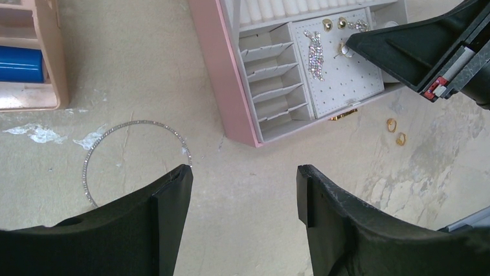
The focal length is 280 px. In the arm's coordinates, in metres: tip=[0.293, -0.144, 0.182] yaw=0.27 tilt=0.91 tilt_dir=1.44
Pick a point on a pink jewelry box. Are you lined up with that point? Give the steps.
Pink jewelry box: at (232, 39)
Where the gripper would land if lowered straight down: (183, 145)
Gap right in the picture ≈ 0.023 m
Gap up in the picture ≈ 0.093 m
Picture right, in the arm's axes = (cos(yaw), sin(yaw)) = (cos(0.27), sin(0.27)) = (0.964, 0.267)
Picture up, in the arm's axes = (-sin(yaw), cos(yaw)) = (-0.267, 0.964)
Move = gap right × picture right + gap up × picture up = 0.023 × (0.964, 0.267) + 0.093 × (-0.267, 0.964) = (-0.003, 0.096) m
New position = tip + move = (0.293, -0.144) + (-0.003, 0.096) = (0.290, -0.048) m
Length of the move = √((-0.003)² + 0.096²) = 0.096 m
Lined up (within 0.02 m)? 0.096 ≥ 0.02, so no
